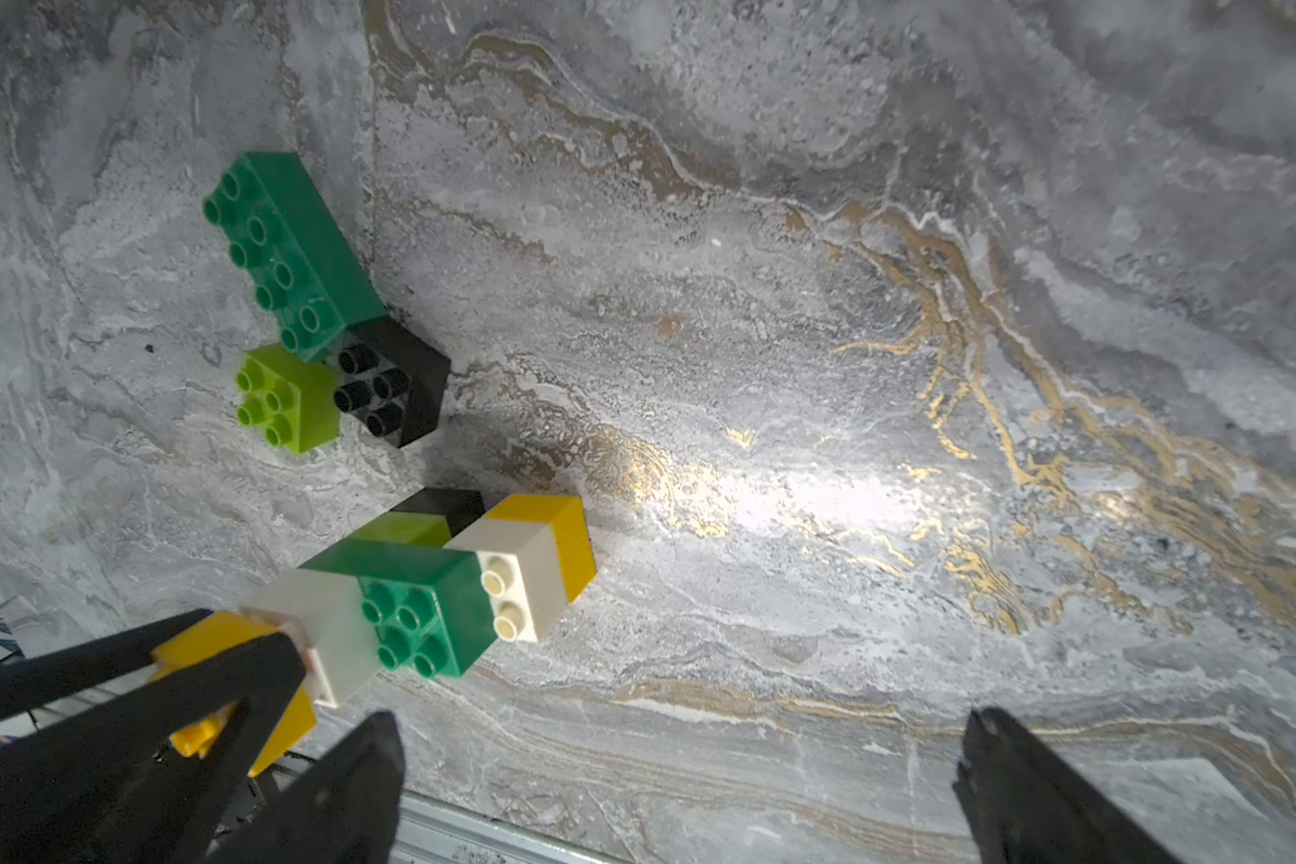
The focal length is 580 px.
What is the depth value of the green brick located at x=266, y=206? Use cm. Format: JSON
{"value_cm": 20.4}
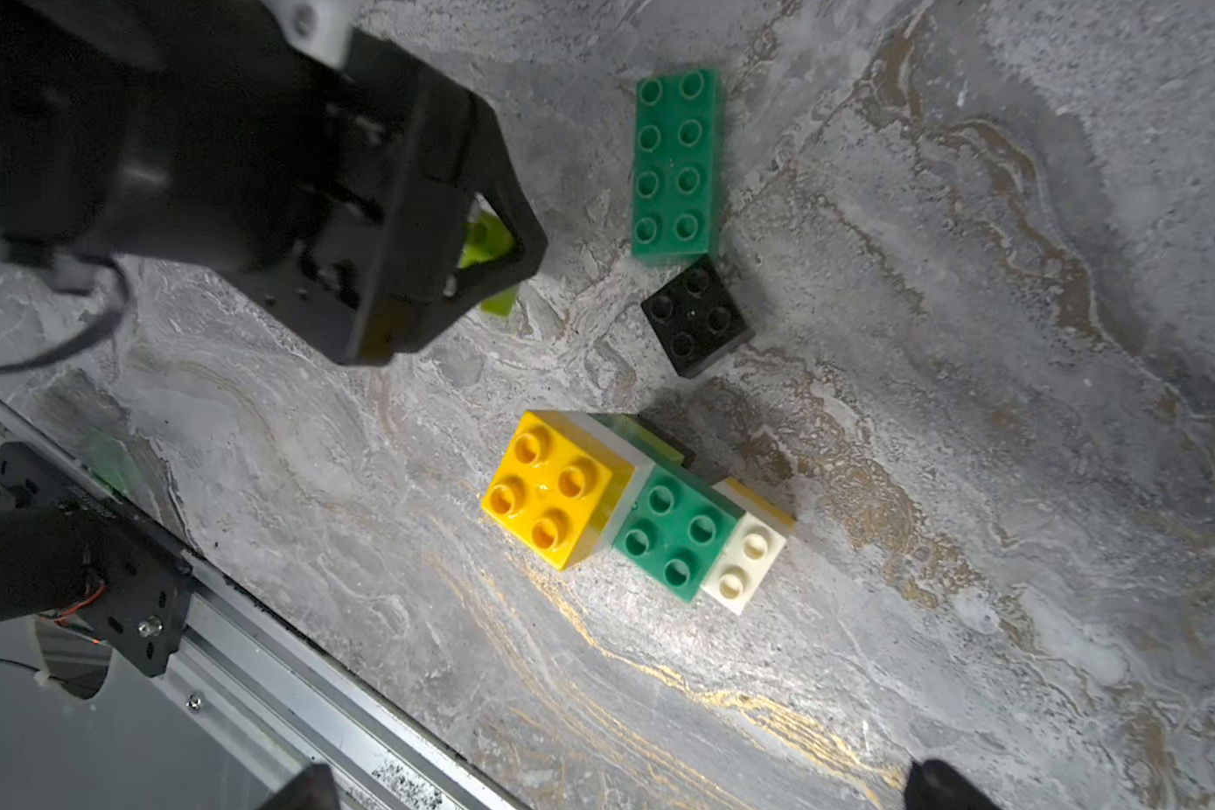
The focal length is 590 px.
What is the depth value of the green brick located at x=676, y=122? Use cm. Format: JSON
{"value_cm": 22.9}
